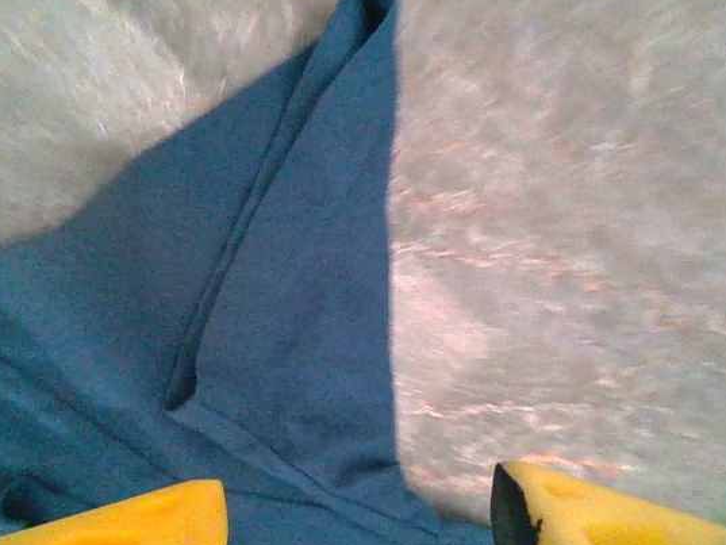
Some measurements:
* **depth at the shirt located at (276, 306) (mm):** 195
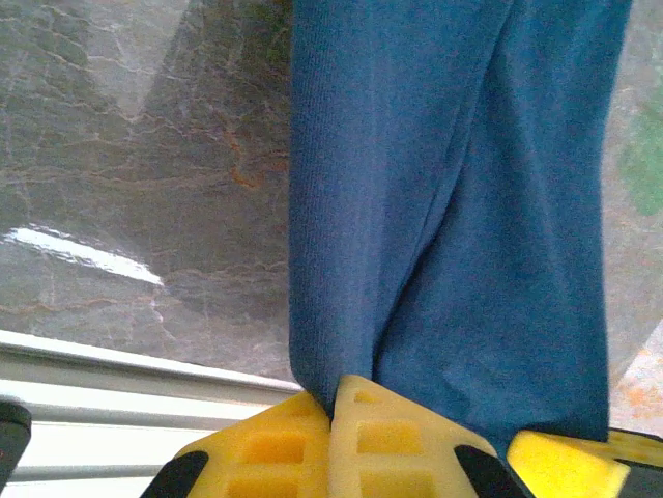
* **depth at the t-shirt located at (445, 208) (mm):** 235
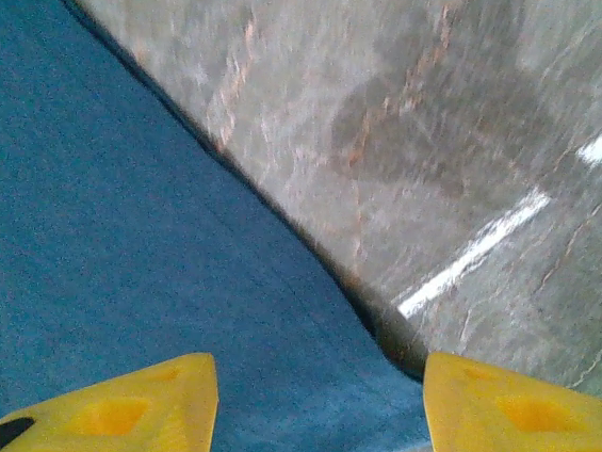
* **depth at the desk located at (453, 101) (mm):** 120
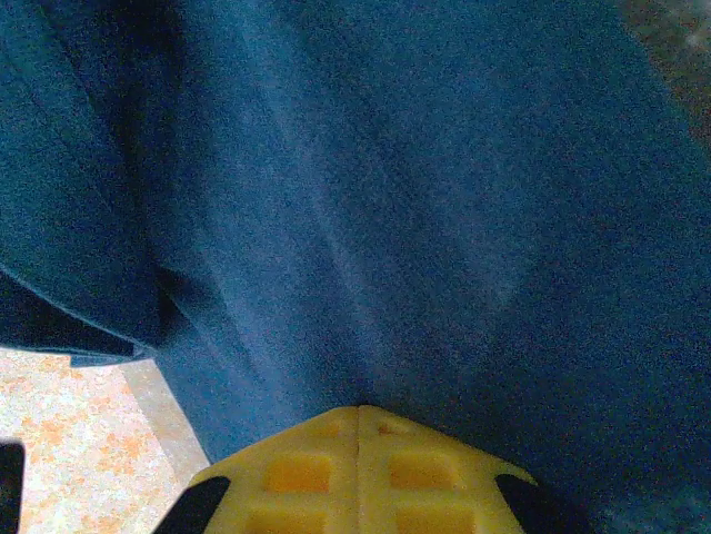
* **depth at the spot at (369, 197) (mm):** 73
